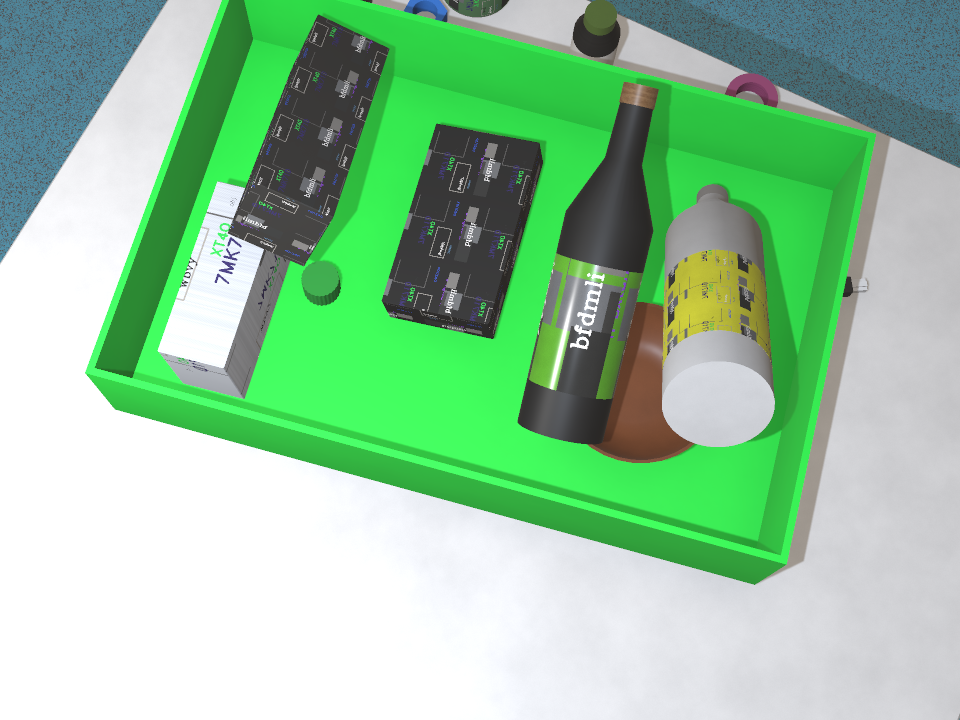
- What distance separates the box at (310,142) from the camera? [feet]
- 4.0 feet.
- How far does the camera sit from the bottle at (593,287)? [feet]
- 3.9 feet.
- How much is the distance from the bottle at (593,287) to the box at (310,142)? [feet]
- 0.9 feet.
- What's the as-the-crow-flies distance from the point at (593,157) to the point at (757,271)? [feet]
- 0.8 feet.
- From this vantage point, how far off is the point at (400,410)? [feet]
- 4.3 feet.
